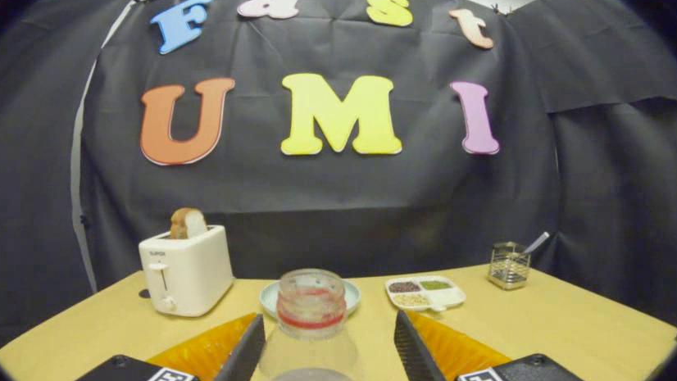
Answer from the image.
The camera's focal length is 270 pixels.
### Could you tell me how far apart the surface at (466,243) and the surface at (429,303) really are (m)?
That's roughly 0.407 m.

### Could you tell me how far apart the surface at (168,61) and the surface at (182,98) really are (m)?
That's roughly 0.211 m.

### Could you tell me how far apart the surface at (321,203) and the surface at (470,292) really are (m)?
That's roughly 0.442 m.

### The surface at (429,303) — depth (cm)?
Roughly 44.0 cm from the viewpoint.

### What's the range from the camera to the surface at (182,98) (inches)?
Somewhere near 26.4 in.

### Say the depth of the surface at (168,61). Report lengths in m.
It's about 0.670 m away.

